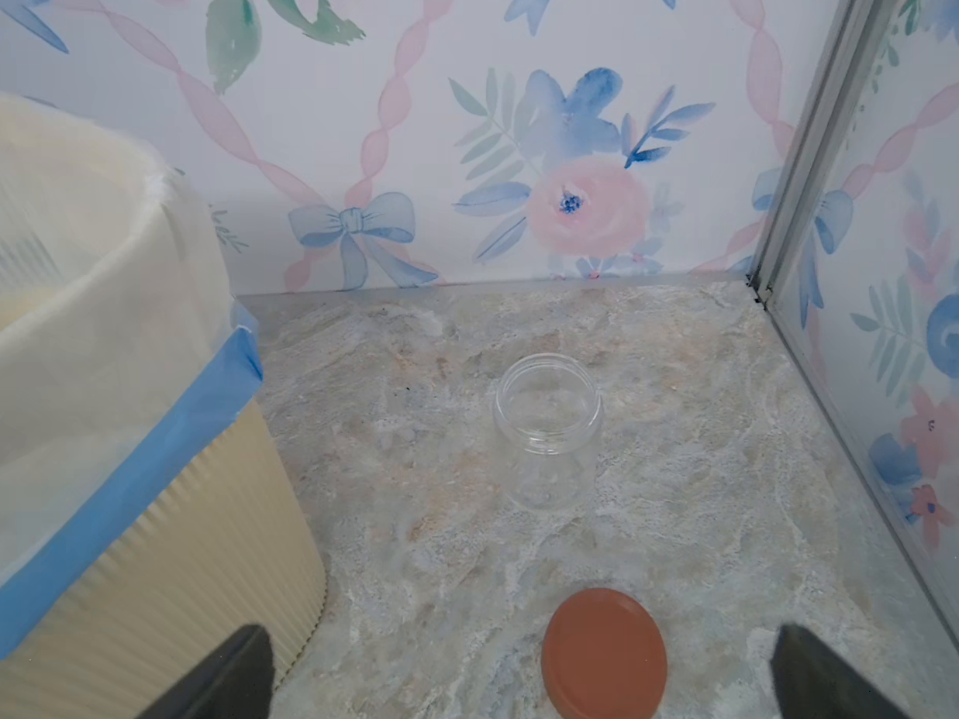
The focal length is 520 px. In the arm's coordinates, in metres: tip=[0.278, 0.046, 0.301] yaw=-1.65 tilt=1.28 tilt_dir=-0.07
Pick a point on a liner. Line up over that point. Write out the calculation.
Liner: at (20, 373)
Where the gripper would land: below the image
Gap right in the image ≈ -0.142 m
Gap up in the image ≈ 0.065 m
Image right, in the arm's axes = (cos(yaw), sin(yaw)) = (cos(-1.65), sin(-1.65)) = (-0.079, -0.997)
Image up, in the arm's axes = (-sin(yaw), cos(yaw)) = (0.997, -0.079)
Move = gap right * image right + gap up * image up = -0.142 * (-0.079, -0.997) + 0.065 * (0.997, -0.079) = (0.076, 0.136) m
Goal = tip + move = (0.278, 0.046) + (0.076, 0.136) = (0.354, 0.182) m
Length of the move = sqrt(0.076^2 + 0.136^2) = 0.156 m
Already lined up (within 0.02 m)? 0.156 >= 0.02, so no
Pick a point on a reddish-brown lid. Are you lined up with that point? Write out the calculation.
Reddish-brown lid: at (606, 662)
Where the gripper would land: below the image
Gap right in the image ≈ 0.046 m
Gap up in the image ≈ 0.089 m
Image right, in the arm's axes = (cos(yaw), sin(yaw)) = (cos(-1.65), sin(-1.65)) = (-0.079, -0.997)
Image up, in the arm's axes = (-sin(yaw), cos(yaw)) = (0.997, -0.079)
Move = gap right * image right + gap up * image up = 0.046 * (-0.079, -0.997) + 0.089 * (0.997, -0.079) = (0.085, -0.053) m
Goal = tip + move = (0.278, 0.046) + (0.085, -0.053) = (0.363, -0.007) m
Length of the move = sqrt(0.085^2 + (-0.053)^2) = 0.100 m
Lined up (within 0.02 m)? 0.100 >= 0.02, so no
